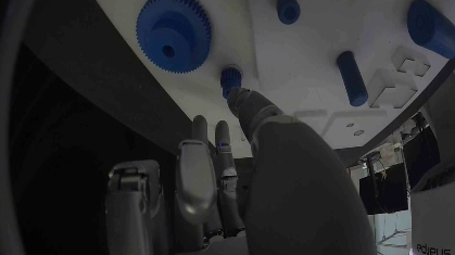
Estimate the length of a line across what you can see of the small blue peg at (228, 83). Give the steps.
True size ≈ 2.0 cm
Edges: (220, 83), (241, 83)
Apparent size = 241 - 220 = 21 px
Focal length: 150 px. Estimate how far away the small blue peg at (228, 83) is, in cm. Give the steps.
Depth = focal length · true size / apparent size = 150 · 2.0 / 21 = 14.3 cm
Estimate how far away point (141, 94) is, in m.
0.158
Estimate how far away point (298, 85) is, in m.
0.138
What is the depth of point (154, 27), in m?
0.073
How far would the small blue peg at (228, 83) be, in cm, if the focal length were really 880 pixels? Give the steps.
Depth = focal length · true size / apparent size = 880 · 2.0 / 21 = 83.8 cm
